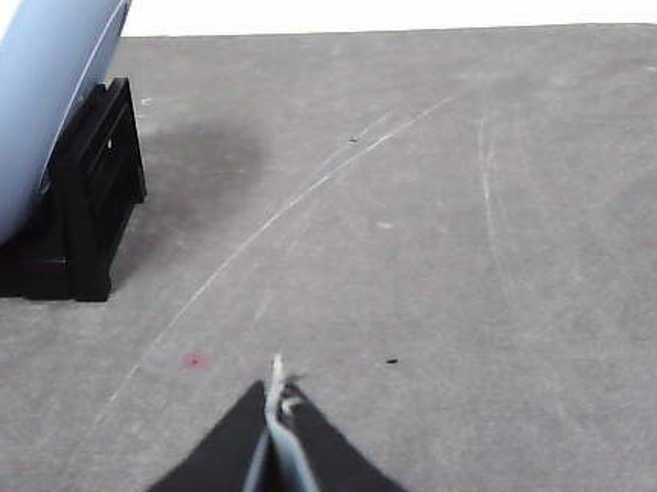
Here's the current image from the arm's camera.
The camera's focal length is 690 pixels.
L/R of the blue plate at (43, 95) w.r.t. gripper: left
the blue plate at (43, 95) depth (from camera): 28.1cm
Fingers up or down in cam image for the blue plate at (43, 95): up
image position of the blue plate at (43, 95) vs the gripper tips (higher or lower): higher
